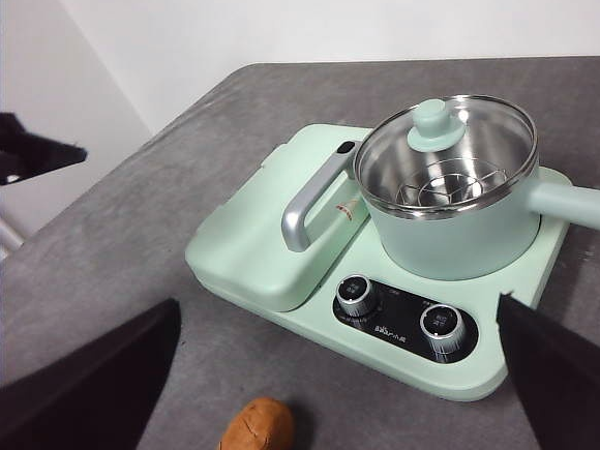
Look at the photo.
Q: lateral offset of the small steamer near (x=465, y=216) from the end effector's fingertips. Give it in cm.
Roughly 9.7 cm to the right for the small steamer near (x=465, y=216).
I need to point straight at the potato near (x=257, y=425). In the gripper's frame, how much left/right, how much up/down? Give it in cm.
The alignment correction needed for the potato near (x=257, y=425) in gripper coordinates is 6.6 cm to the left and 23.5 cm down.
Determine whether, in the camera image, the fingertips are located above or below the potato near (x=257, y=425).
In the camera image, the fingertips are above the potato near (x=257, y=425).
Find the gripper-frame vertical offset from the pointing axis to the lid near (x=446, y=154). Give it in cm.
The TCP, moving up or down in the gripper's frame to center on the lid near (x=446, y=154), needs to go 3.5 cm down.
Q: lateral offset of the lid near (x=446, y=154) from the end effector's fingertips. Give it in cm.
Roughly 9.2 cm to the right for the lid near (x=446, y=154).
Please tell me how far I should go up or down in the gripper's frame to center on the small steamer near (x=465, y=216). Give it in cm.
In the gripper frame, the vertical correction needed to align with the small steamer near (x=465, y=216) is 7.0 cm down.
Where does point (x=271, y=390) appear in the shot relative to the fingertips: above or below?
In the shot, point (x=271, y=390) is below the fingertips.
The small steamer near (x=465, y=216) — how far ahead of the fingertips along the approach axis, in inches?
Around 8.9 in forward.
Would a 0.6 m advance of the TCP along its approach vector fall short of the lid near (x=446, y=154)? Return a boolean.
false
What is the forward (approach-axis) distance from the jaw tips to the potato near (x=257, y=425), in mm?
About 183 mm.
